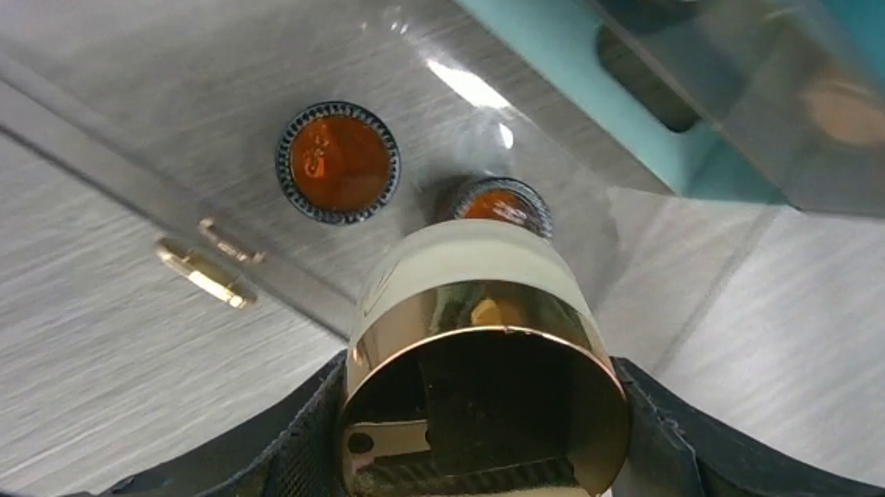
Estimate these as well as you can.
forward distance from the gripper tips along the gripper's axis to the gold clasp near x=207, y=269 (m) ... 0.073
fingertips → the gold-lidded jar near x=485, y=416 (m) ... 0.039
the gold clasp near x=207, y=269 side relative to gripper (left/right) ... left
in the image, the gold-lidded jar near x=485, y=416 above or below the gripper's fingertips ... below
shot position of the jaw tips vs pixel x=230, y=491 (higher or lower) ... higher
